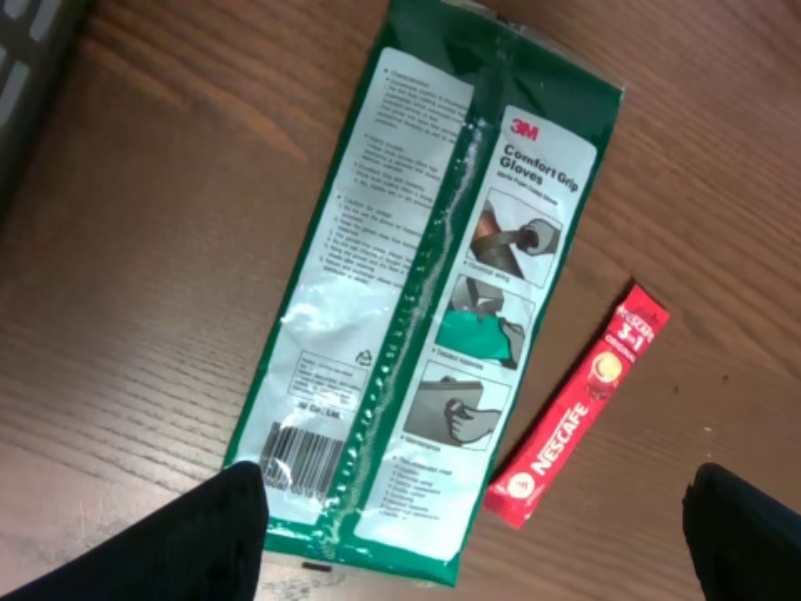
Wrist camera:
Q1. The green packet is the destination. Which way should the barcode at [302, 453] be pushed: left or right?
a) right b) left
A1. a)

Q2. Is the width of the barcode under 0.064 metres?
a) Yes b) No
A2. a)

Q3. Image-space vertical direction of the barcode relative to the green packet: up or down?
a) down b) up
A3. a)

